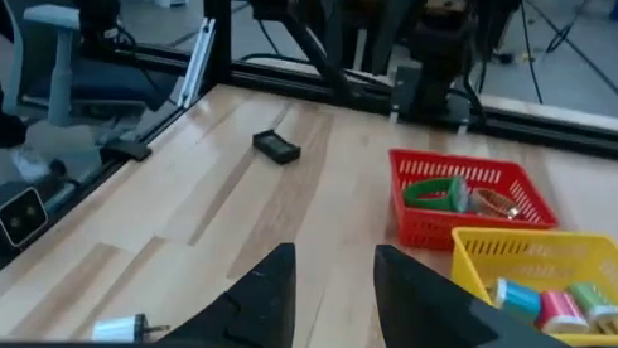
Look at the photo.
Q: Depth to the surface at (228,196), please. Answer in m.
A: Its depth is about 0.463 m.
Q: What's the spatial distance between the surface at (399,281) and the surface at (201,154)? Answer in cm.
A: I'd say 47.6 cm.
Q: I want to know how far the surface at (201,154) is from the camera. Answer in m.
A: 0.529 m or so.
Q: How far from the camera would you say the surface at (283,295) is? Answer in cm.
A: The camera is 7.5 cm from the surface at (283,295).
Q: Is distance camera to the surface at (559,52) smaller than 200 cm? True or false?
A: false
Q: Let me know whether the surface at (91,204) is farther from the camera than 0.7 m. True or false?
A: false
